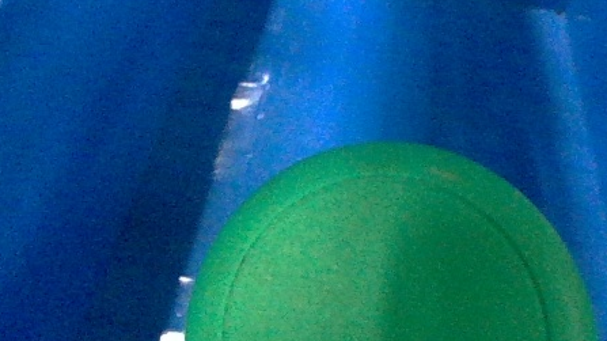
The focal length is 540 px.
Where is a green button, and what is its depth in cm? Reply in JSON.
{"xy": [394, 315], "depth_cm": 6.3}
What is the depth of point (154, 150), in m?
0.366
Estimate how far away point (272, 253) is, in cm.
6.6
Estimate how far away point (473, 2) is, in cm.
49.4
